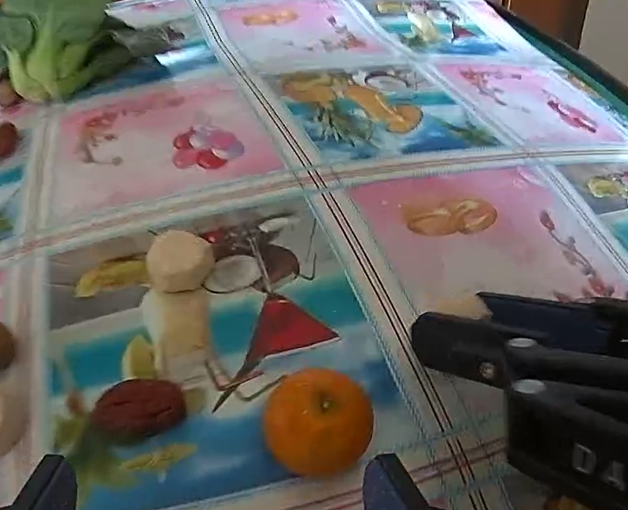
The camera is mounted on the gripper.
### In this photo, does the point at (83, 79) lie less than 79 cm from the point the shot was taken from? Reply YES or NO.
YES

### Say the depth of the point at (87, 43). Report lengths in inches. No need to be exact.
12 in

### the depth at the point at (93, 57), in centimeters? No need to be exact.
32 cm

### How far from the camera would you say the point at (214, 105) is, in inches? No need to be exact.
12 in

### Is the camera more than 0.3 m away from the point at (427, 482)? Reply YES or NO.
NO

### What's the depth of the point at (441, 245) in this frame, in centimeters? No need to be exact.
22 cm

